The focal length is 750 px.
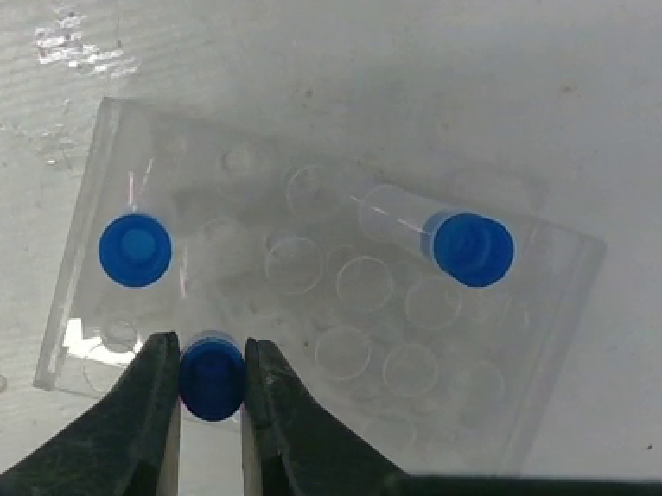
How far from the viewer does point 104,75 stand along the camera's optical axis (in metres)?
0.202

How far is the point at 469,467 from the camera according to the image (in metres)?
0.248

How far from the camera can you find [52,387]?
0.707 feet

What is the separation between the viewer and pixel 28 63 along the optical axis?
7.78 inches

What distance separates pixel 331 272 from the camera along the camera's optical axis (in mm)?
226

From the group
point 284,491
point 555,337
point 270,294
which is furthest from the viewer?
point 555,337

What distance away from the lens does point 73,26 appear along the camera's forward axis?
0.198 metres

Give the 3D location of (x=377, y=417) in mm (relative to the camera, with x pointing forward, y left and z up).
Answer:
(238, -14, -53)

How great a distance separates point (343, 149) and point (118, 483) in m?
0.156

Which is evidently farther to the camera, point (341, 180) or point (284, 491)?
point (341, 180)

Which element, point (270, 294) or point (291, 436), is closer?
point (291, 436)

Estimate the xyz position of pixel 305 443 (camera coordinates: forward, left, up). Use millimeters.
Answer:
(90, 3, -23)

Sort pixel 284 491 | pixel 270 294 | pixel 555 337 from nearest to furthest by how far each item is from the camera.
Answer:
pixel 284 491 < pixel 270 294 < pixel 555 337

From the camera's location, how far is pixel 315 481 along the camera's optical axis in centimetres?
7.7

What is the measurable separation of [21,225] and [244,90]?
0.244 ft

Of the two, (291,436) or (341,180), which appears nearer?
(291,436)

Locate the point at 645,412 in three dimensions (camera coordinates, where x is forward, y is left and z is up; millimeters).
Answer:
(256, -100, -53)

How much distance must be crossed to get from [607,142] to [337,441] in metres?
0.174

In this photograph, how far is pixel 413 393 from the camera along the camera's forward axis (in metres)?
0.239

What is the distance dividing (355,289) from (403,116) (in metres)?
0.052

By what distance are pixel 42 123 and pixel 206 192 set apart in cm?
5.0

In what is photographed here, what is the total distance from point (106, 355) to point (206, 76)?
0.086 m

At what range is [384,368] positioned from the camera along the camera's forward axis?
0.771 feet
